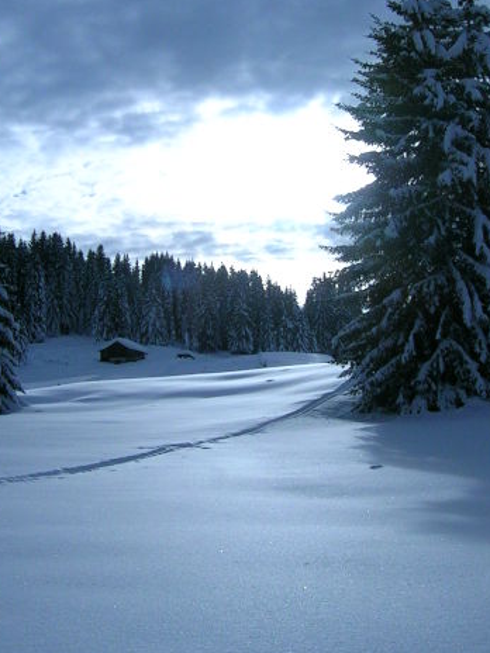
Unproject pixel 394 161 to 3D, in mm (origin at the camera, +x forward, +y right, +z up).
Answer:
(18695, 3803, 4196)

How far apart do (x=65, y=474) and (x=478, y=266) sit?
11.9 metres

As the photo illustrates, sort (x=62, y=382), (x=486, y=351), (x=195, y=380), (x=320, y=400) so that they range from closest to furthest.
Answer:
1. (x=486, y=351)
2. (x=320, y=400)
3. (x=195, y=380)
4. (x=62, y=382)

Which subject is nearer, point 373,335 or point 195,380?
point 373,335

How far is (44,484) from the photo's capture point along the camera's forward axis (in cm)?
869

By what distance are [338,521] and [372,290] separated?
13.6 metres

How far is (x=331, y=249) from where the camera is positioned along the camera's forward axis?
20.0 metres

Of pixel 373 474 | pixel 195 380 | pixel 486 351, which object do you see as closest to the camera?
pixel 373 474

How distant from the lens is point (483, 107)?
19043mm

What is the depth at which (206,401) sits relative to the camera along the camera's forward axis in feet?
102

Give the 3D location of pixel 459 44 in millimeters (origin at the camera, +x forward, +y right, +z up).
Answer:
(18378, 5405, 7093)

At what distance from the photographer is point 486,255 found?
1804cm

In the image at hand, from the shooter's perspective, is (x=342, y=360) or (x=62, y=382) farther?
(x=62, y=382)

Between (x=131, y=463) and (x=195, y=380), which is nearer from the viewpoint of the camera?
(x=131, y=463)

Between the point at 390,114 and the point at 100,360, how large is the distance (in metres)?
63.9

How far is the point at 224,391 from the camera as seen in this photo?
3660 cm

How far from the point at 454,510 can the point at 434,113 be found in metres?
13.9

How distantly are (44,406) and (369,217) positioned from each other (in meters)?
17.8

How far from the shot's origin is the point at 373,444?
1401 centimetres

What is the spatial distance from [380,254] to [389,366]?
2.87 meters

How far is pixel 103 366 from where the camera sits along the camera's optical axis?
75846mm

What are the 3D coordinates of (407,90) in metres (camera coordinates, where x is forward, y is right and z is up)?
(19.44, 4.33, 6.26)

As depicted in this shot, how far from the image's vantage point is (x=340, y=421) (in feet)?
62.2
